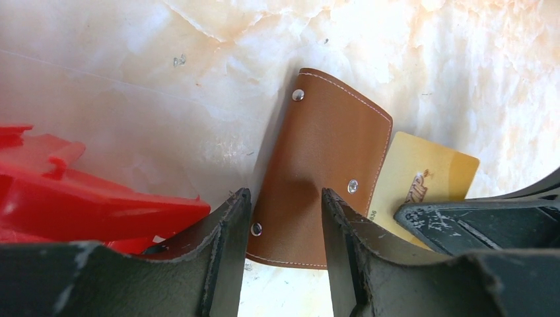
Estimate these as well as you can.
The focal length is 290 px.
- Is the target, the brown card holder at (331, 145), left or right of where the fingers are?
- The answer is right.
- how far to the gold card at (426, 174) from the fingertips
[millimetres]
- approx 97 mm
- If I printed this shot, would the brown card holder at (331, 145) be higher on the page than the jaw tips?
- Yes.
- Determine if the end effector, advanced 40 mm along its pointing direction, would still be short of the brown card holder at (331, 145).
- no
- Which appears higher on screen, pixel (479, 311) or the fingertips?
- In the photo, the fingertips appear higher than pixel (479, 311).
